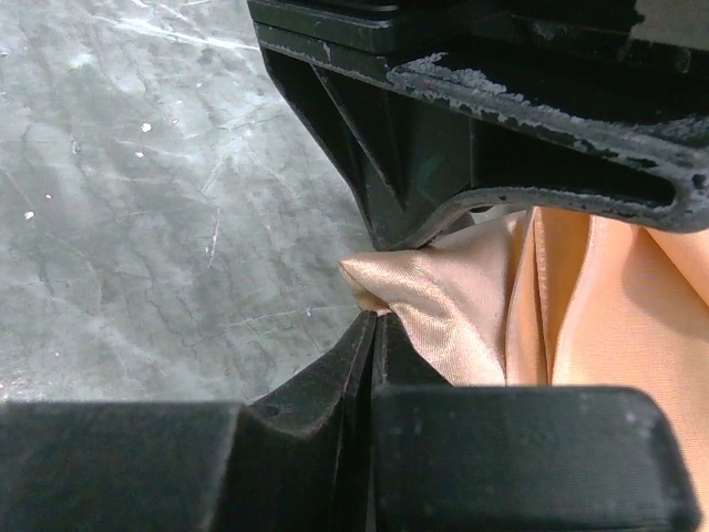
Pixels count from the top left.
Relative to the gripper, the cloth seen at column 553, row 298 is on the right.
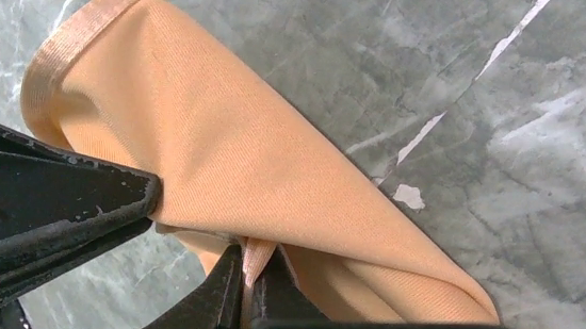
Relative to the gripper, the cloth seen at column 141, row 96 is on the left.
